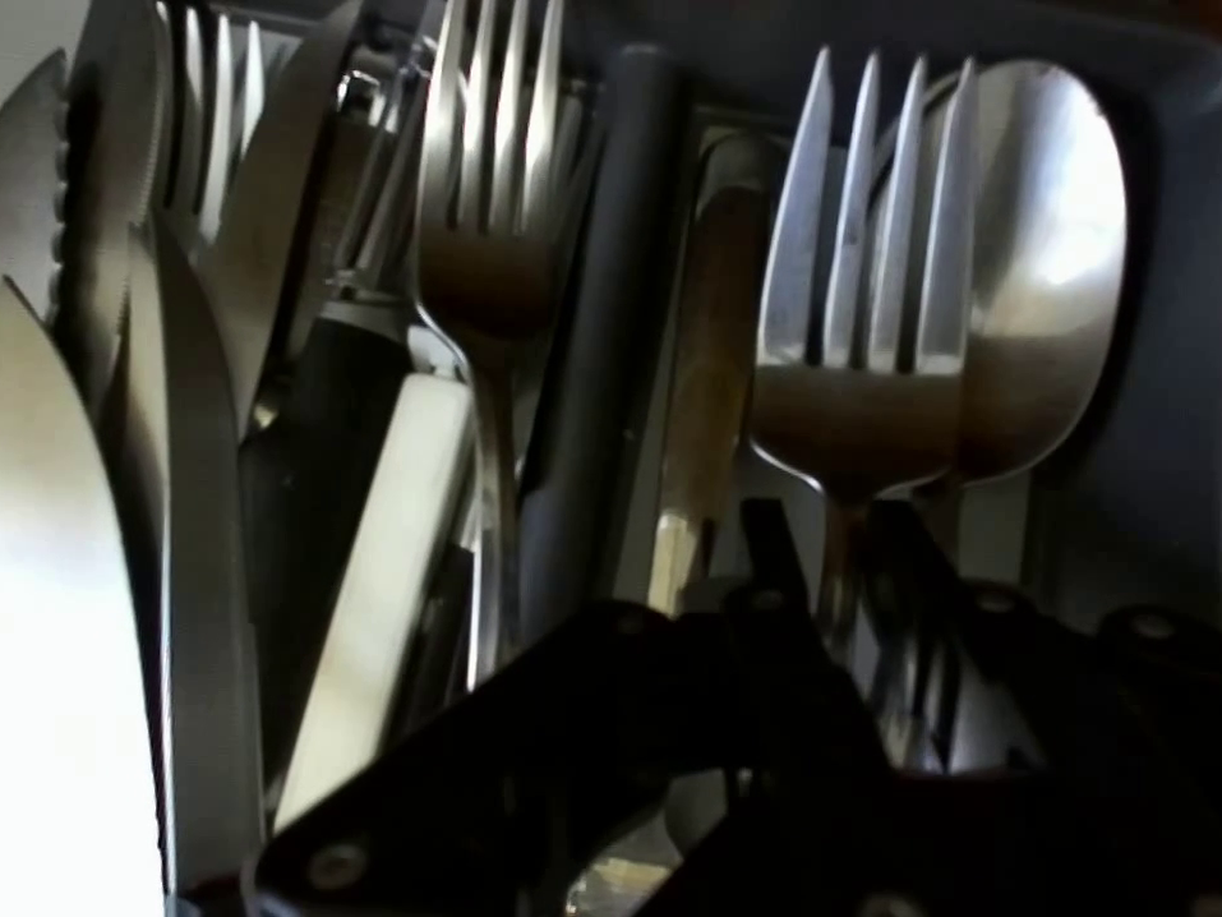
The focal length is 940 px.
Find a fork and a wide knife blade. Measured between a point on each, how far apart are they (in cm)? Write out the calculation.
Fork: at (854, 400), depth: about 17.5 cm
Wide knife blade: at (247, 266), depth: about 18.5 cm
Difference across the image: about 12.1 cm
Depth difference = 18.5 - 17.5 = 1.0 cm
Distance = sqrt(difference across the image^2 + depth difference^2) = sqrt(12.1^2 + 1.0^2) = 12.1 cm
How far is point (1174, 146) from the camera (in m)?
0.178
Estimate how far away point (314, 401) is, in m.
0.176
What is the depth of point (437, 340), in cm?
18.0
